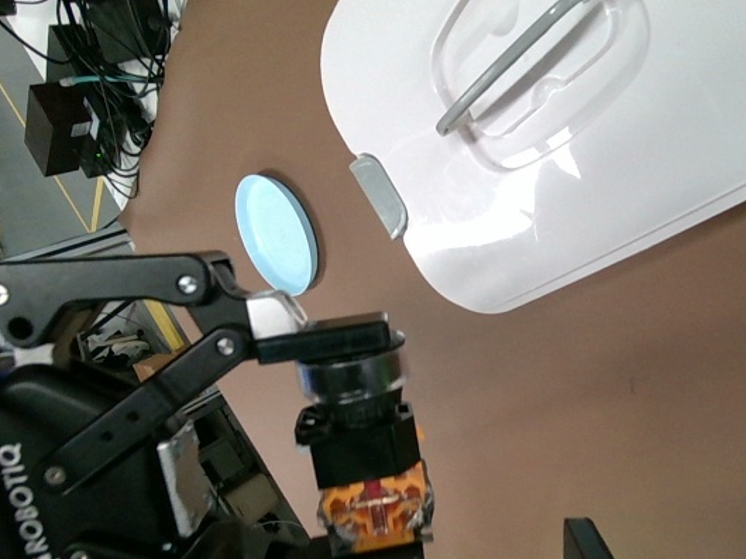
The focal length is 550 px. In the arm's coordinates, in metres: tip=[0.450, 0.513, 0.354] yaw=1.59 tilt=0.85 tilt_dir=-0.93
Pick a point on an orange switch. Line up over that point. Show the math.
Orange switch: pixel (358, 442)
Where the gripper would land: (415, 518)
Gap right in the image ~ -0.019 m
Gap up in the image ~ 0.023 m
Image right, in the arm's axes = (cos(yaw), sin(yaw)) = (cos(1.59), sin(1.59)) = (-0.019, 1.000)
Image up, in the arm's axes = (-sin(yaw), cos(yaw)) = (-1.000, -0.019)
Move = gap right * image right + gap up * image up = -0.019 * (-0.019, 1.000) + 0.023 * (-1.000, -0.019) = (-0.023, -0.019) m
New position = tip + move = (0.450, 0.513) + (-0.023, -0.019) = (0.427, 0.494) m
Distance to move = sqrt((-0.023)**2 + (-0.019)**2) = 0.030 m
Lined up already (within 0.02 m)? 0.030 >= 0.02, so no
